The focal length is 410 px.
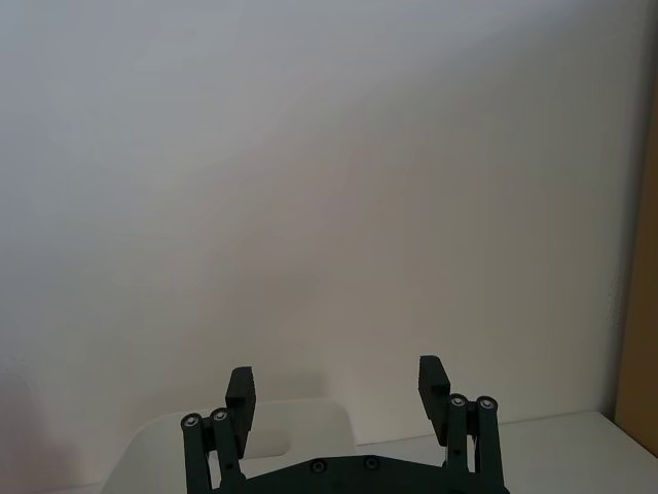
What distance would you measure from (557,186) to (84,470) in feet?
2.012

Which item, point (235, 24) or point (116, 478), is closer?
point (116, 478)

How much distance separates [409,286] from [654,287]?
248 millimetres

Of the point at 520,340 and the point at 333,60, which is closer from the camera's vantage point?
the point at 333,60

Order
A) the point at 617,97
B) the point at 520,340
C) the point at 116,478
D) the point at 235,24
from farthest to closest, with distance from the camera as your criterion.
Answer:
1. the point at 520,340
2. the point at 617,97
3. the point at 235,24
4. the point at 116,478

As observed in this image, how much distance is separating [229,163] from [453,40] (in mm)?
246

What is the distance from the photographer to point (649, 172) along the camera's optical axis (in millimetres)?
409

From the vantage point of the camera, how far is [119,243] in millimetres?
404

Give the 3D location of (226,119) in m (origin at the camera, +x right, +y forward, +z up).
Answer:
(-0.095, 0.386, 0.122)

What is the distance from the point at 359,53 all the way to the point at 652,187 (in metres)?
0.325

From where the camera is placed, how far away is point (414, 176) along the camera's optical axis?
41.3 centimetres

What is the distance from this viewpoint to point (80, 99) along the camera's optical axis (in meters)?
0.370

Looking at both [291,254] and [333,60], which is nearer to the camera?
[333,60]

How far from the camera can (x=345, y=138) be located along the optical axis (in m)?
0.399

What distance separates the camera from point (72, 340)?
1.385 feet

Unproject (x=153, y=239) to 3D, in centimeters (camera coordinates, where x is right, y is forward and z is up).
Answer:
(-17.4, 40.7, 0.8)

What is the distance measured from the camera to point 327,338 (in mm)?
450

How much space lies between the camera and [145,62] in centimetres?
36.8

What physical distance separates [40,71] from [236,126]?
179 mm

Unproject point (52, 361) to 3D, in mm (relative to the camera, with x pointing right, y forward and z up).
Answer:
(-290, 425, -121)

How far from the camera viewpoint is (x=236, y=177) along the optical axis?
0.399 meters

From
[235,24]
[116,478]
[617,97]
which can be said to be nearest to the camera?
[116,478]

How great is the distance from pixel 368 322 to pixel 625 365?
29.7 cm
